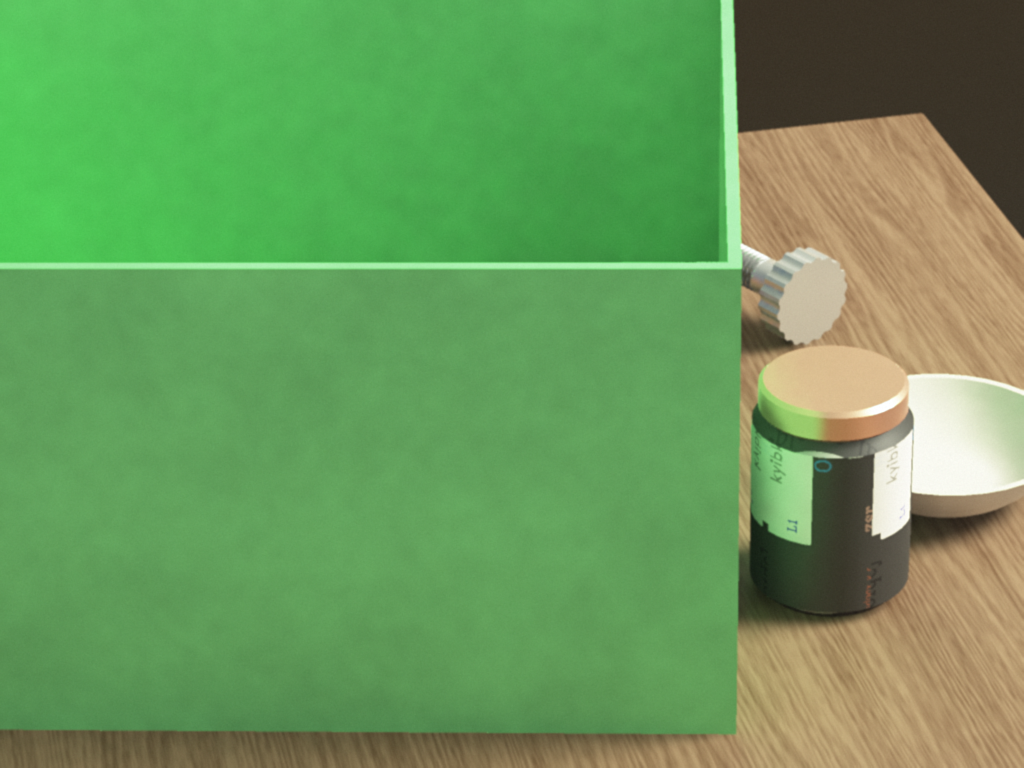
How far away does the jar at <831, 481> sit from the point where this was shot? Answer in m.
Approx. 1.49 meters.
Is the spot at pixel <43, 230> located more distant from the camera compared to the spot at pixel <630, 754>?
Yes.
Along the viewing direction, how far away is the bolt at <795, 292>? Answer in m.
Approx. 1.75 meters.
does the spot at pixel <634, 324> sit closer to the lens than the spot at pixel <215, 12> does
Yes.
